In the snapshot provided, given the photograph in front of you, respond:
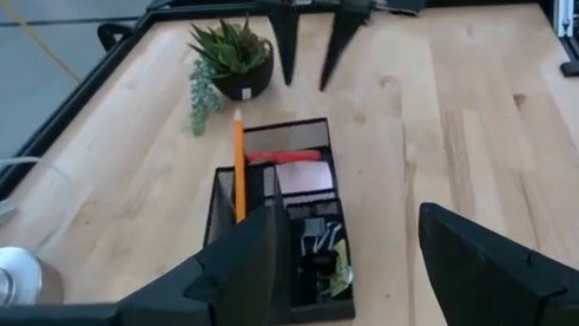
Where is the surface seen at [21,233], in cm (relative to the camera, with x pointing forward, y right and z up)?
(45.2, -30.6, -8.0)

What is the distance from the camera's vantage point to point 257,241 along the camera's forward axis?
0.084 m

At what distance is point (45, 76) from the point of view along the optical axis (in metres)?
2.475

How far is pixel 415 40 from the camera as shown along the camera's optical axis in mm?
591

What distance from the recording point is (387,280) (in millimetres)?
342

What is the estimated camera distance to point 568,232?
0.341 m

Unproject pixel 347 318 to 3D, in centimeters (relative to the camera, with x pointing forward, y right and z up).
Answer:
(32.4, 4.9, -13.1)

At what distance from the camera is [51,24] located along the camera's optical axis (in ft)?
9.812

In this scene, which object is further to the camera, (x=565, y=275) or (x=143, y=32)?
(x=143, y=32)

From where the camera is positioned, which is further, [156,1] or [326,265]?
[156,1]

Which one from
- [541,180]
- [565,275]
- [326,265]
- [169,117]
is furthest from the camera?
[169,117]

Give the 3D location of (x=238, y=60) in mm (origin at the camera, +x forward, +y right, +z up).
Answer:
(490, -64, 131)

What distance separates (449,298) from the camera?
0.087m

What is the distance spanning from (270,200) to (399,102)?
0.270 meters

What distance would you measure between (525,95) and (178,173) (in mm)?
451

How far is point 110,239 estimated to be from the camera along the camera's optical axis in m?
0.426

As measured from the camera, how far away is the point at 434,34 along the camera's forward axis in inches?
23.44

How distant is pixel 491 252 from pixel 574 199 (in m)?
0.380

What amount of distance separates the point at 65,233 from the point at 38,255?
3.3 cm

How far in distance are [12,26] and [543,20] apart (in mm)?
3702

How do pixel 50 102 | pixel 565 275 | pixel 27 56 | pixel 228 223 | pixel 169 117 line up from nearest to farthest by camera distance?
pixel 565 275 < pixel 228 223 < pixel 169 117 < pixel 50 102 < pixel 27 56

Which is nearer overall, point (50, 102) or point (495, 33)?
point (495, 33)

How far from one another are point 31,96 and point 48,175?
223.6 cm
